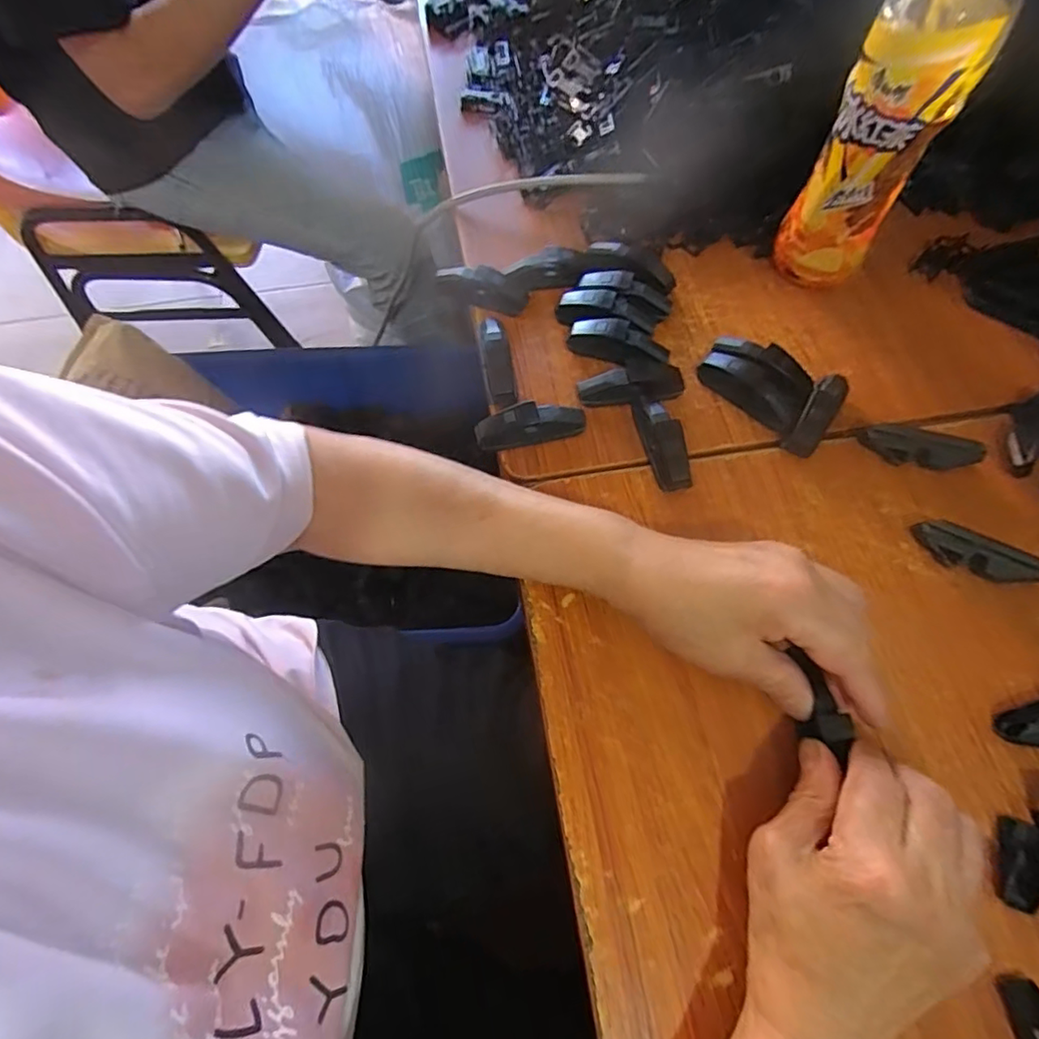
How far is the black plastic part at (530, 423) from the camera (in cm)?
39.5
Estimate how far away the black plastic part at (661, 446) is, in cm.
38.4
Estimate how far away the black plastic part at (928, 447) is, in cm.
38.5
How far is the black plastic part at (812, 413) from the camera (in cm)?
39.0
